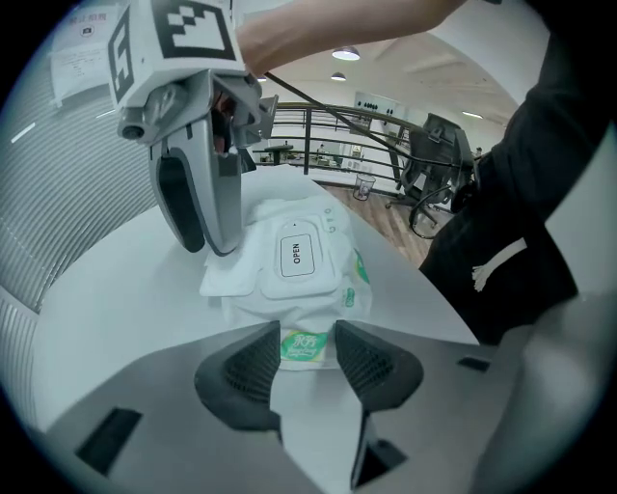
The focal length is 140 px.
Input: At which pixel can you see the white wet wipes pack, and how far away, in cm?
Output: column 309, row 290, 10.9 centimeters
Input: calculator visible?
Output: No
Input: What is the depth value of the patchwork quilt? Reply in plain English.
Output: The camera can't see the patchwork quilt from here.
